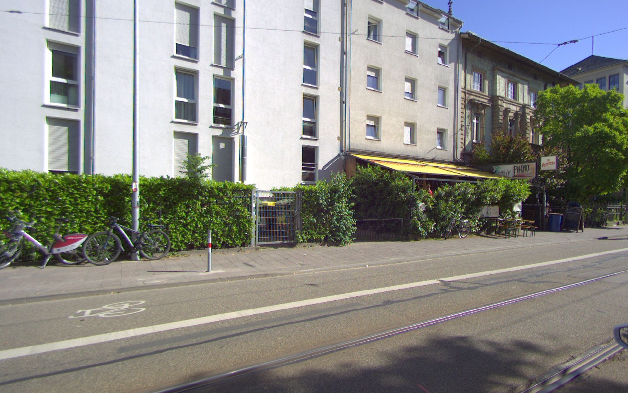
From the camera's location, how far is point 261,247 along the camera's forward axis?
9.82m

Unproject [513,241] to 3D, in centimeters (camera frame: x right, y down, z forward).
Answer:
(781, 164, 1274)

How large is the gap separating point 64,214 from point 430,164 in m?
16.9

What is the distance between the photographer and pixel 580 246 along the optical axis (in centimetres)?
1143

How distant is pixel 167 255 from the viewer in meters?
8.30

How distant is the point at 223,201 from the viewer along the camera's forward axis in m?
9.36

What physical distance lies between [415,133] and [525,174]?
6962 millimetres

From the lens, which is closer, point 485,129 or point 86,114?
point 86,114

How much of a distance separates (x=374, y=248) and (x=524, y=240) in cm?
712

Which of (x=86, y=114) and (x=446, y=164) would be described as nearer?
(x=86, y=114)

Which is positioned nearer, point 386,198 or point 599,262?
point 599,262

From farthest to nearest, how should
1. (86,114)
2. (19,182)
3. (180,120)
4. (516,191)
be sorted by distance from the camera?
(516,191) > (180,120) > (86,114) > (19,182)

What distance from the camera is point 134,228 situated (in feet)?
25.7

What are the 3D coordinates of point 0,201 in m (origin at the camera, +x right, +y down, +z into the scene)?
(-6.66, 0.05, 6.78)

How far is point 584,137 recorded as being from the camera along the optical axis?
20.6 m

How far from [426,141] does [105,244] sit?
19.9m

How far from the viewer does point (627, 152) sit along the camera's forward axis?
67.9 ft

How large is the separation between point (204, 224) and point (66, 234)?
3.06 meters

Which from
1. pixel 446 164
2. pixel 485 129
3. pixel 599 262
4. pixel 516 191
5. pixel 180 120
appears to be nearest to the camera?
pixel 599 262

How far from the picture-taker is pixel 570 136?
22.0 meters

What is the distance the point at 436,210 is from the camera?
13.8m

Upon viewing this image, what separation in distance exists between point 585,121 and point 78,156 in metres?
31.5

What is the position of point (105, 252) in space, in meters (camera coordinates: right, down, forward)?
(-4.85, 1.19, 7.41)
